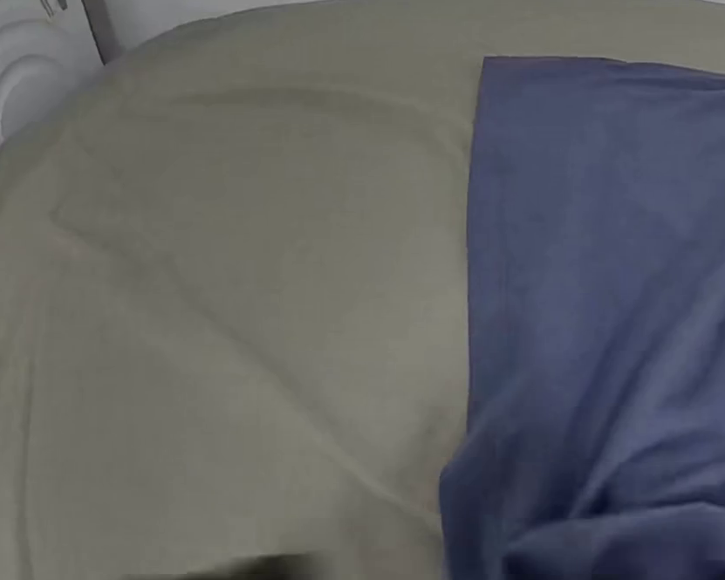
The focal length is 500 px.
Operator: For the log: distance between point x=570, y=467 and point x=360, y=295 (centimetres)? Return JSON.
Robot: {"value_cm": 12.3}
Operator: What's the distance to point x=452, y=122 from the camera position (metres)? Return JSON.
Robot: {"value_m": 0.344}
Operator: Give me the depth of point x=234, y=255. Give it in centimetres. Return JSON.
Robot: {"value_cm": 27.9}
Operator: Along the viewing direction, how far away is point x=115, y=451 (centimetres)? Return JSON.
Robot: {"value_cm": 20.4}
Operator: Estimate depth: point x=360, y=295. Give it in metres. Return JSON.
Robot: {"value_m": 0.232}
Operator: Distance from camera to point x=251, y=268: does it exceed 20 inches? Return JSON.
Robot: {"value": false}
